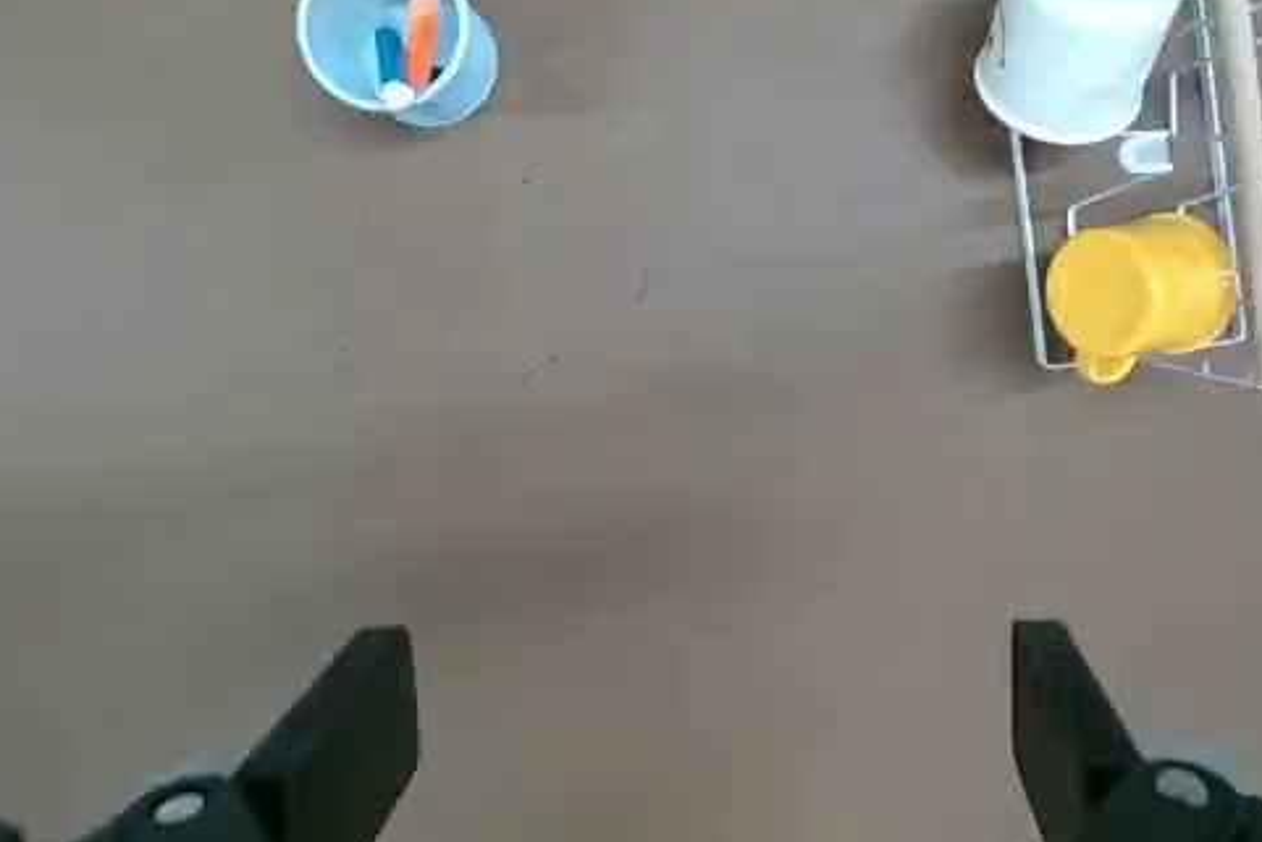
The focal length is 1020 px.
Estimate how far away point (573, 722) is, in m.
0.65
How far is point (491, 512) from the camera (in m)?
0.64
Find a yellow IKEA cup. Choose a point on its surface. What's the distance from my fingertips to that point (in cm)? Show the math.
Where the fingertips would meet: pixel (721, 628), depth ≈ 15.6 cm
Yellow IKEA cup: pixel (1145, 287), depth ≈ 48.9 cm
Ahead = object depth - fingertip depth = 48.9 - 15.6 = 33.3 cm
Right of the fingertips ≈ 18.6 cm
Down from the fingertips ≈ -4.7 cm
Total distance = sqrt(ahead^2 + right^2 + down^2) = sqrt(33.3^2 + 18.6^2 + (-4.7)^2) = 38.4 cm
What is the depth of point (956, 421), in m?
0.65
